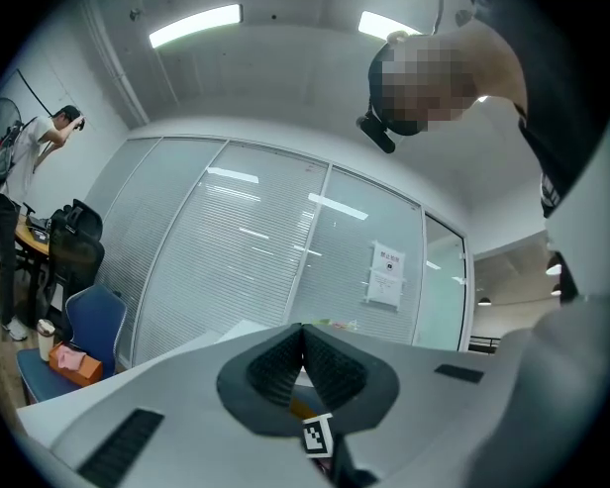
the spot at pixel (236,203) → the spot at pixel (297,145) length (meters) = 1.0
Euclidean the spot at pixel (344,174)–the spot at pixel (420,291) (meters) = 1.4
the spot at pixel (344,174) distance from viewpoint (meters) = 1.5
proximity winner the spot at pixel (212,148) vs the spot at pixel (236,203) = spot at pixel (236,203)
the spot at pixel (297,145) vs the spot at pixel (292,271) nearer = spot at pixel (292,271)
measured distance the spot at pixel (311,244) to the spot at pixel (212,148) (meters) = 1.6
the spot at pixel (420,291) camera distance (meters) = 1.2
